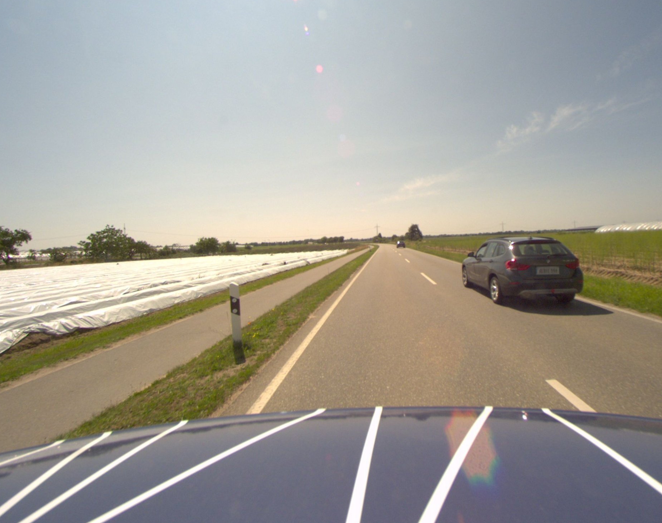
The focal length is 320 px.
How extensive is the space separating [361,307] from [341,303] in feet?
2.49

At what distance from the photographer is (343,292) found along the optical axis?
10976 mm

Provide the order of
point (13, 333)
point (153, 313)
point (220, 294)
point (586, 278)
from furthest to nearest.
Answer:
point (220, 294) > point (153, 313) > point (13, 333) > point (586, 278)

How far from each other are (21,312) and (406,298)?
13.6 metres

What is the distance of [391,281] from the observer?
13.2 meters

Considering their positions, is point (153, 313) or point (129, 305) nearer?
point (153, 313)

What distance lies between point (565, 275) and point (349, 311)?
4.77 meters

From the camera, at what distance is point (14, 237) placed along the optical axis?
219 feet

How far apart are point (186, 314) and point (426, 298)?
755cm

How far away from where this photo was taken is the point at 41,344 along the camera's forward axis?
30.4ft

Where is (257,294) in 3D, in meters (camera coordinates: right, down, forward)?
(-2.97, 1.37, 14.64)

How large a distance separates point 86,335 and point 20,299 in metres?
10.3

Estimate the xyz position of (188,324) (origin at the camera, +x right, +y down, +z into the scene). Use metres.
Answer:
(-3.75, 1.68, 9.71)

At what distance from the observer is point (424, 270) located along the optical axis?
55.5 feet

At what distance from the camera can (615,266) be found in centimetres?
441

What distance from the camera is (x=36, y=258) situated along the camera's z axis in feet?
230

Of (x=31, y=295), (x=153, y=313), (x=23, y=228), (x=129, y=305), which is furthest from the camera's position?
(x=23, y=228)

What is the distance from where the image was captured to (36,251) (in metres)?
68.9

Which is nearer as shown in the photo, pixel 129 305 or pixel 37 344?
pixel 37 344

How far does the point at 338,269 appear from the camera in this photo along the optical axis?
23.9 meters

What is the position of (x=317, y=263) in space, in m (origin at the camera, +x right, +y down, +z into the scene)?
(-0.97, 0.18, 32.62)

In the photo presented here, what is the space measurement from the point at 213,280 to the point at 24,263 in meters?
64.8

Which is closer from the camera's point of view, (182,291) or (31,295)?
(182,291)
